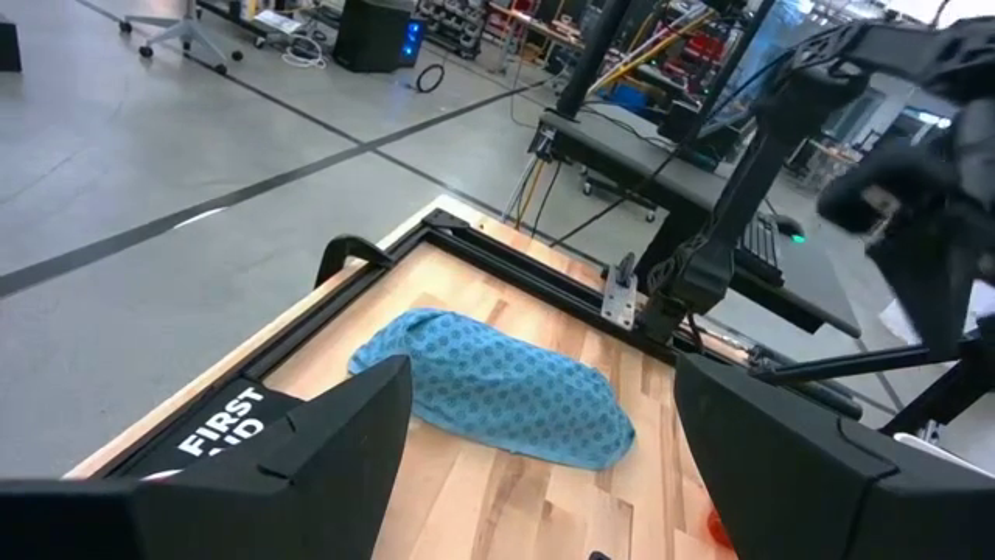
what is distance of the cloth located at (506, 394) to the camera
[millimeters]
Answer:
480 millimeters
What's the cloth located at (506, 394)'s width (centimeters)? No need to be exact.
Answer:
10 centimeters
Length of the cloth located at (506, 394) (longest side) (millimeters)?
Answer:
292 millimeters
